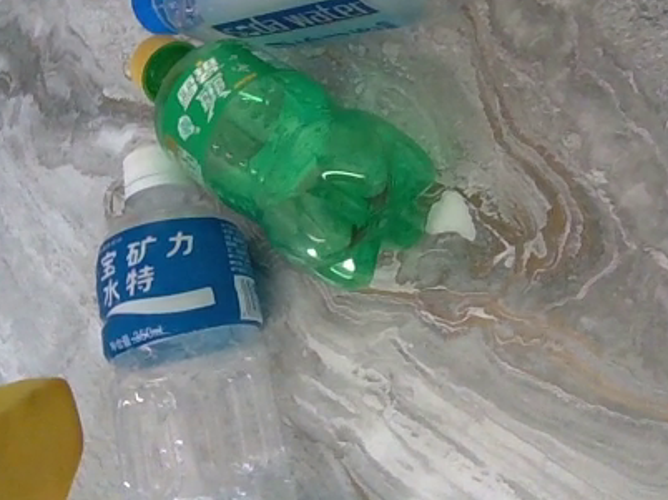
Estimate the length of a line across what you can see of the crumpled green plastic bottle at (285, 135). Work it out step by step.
Actual size ≈ 5.6 cm
Opposite edges: (234, 208), (321, 85)
Size in the image = √((321 - 234)² + (208 - 85)²) = 151 px
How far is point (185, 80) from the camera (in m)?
0.25
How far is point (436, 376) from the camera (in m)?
0.24
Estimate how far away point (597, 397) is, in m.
0.21
